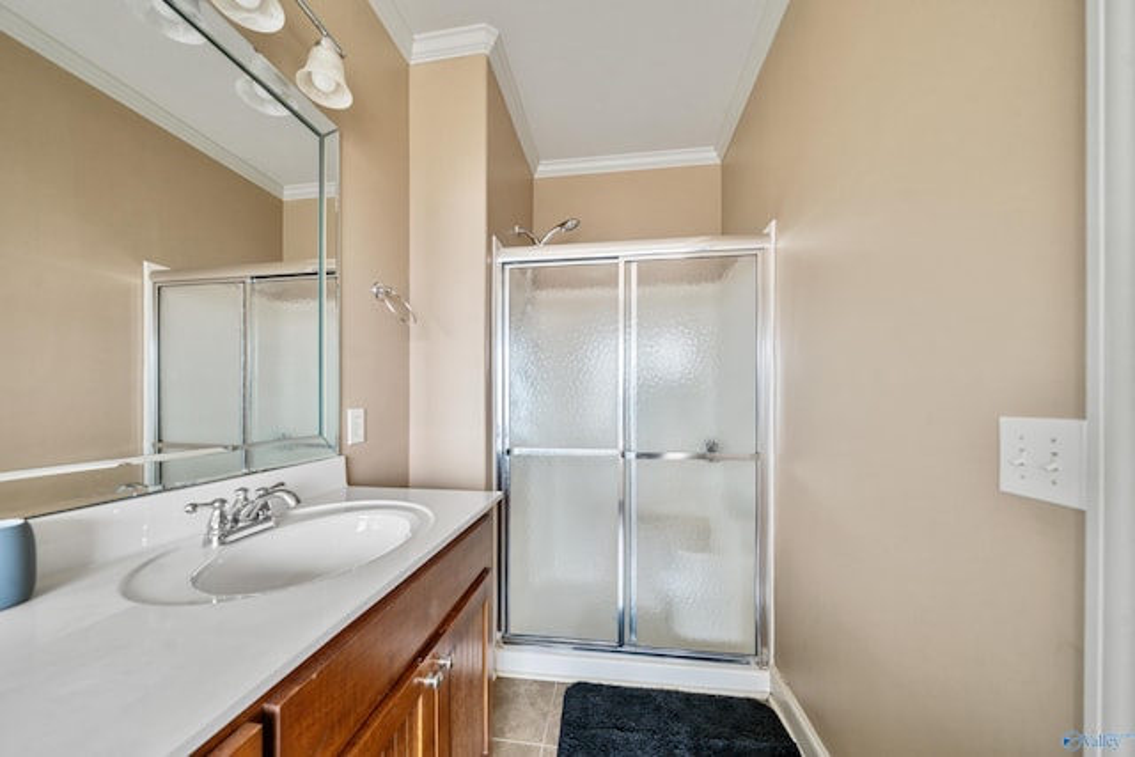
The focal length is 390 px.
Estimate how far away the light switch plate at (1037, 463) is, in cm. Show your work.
Opposite edges: (1042, 417), (1042, 501)
Real size ≈ 11.6 cm
Apparent size = 501 − 417 = 84 px
Depth = focal length × real size ÷ apparent size = 390 × 11.6 ÷ 84 = 53.9 cm
